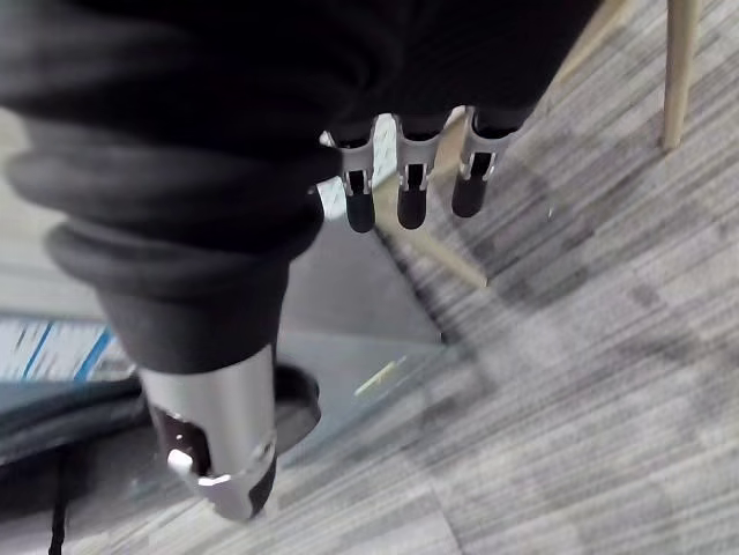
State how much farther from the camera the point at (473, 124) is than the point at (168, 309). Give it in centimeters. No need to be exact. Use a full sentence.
The distance from the camera to the point at (473, 124) minus the distance to the point at (168, 309) comes out to 7 cm.
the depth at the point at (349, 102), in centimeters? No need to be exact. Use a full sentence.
The z-distance from the camera to the point at (349, 102) is 6 cm.
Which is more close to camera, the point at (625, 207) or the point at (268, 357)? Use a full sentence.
Of the point at (625, 207) and the point at (268, 357), the lower depth value goes to the point at (268, 357).
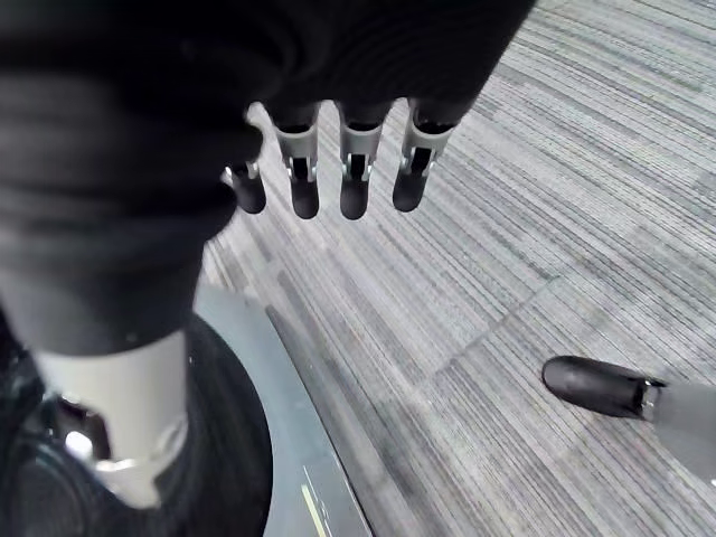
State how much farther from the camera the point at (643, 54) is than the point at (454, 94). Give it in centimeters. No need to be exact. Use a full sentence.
The distance from the camera to the point at (643, 54) minus the distance to the point at (454, 94) comes out to 46 cm.
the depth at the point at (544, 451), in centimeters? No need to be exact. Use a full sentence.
The z-distance from the camera to the point at (544, 451) is 47 cm.
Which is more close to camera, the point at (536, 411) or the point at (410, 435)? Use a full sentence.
Of the point at (536, 411) and the point at (410, 435), the lower depth value goes to the point at (536, 411).
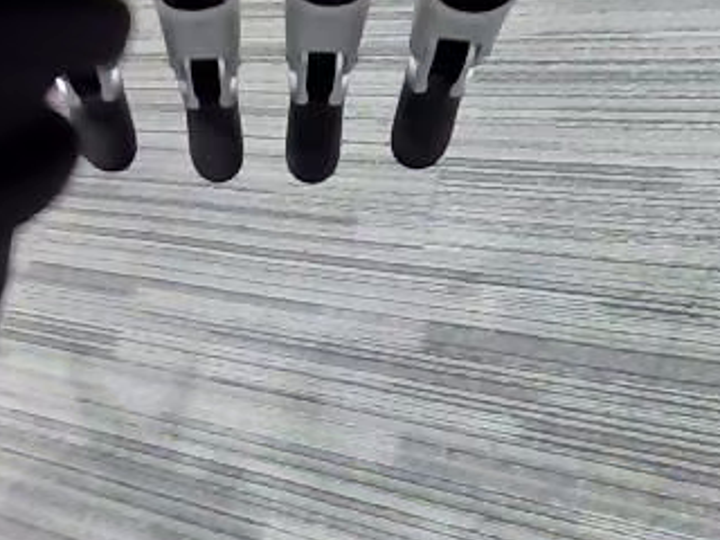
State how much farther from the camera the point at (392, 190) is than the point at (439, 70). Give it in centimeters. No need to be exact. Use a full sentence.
The distance from the camera to the point at (392, 190) minus the distance to the point at (439, 70) comes out to 49 cm.
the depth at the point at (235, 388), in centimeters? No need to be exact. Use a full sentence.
The z-distance from the camera to the point at (235, 388) is 61 cm.
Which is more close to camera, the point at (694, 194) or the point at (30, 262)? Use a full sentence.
Of the point at (694, 194) and the point at (30, 262), the lower depth value goes to the point at (694, 194).
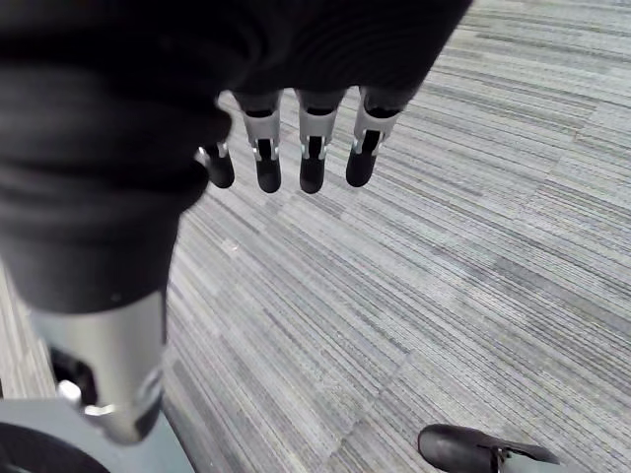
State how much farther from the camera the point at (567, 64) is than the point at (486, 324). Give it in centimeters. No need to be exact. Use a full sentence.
The distance from the camera to the point at (567, 64) minus the distance to the point at (486, 324) comes out to 10 cm.
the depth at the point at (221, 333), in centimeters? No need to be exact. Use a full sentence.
The z-distance from the camera to the point at (221, 333) is 70 cm.
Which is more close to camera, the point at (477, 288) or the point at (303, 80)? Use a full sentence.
Of the point at (477, 288) and the point at (303, 80), the lower depth value goes to the point at (303, 80).
